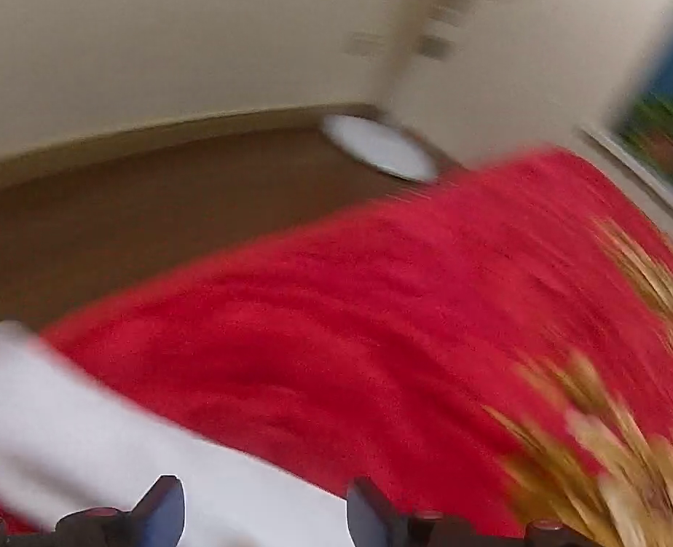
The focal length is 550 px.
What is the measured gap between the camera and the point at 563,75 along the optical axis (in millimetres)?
1694

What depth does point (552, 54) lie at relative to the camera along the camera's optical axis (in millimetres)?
1679

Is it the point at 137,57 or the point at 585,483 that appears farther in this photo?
the point at 137,57

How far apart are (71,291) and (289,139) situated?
0.974m

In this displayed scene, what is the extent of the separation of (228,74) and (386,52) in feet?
2.313

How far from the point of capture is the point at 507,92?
5.913ft

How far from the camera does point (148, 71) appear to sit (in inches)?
46.71

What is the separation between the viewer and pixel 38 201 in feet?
3.461

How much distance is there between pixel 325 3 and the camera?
4.862ft

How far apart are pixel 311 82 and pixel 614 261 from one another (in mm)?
1203

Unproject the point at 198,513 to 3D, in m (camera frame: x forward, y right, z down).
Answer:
(0.195, -0.054, 0.094)

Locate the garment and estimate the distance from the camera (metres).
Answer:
[51,433], 0.195 metres

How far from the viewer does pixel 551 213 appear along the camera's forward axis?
77.9 centimetres

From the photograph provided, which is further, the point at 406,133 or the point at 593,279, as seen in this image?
the point at 406,133

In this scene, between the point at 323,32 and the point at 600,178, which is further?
the point at 323,32

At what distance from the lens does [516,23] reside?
168.7 centimetres

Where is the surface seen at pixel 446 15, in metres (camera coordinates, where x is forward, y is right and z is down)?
(1.679, 0.388, -0.883)

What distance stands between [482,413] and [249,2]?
1263 mm
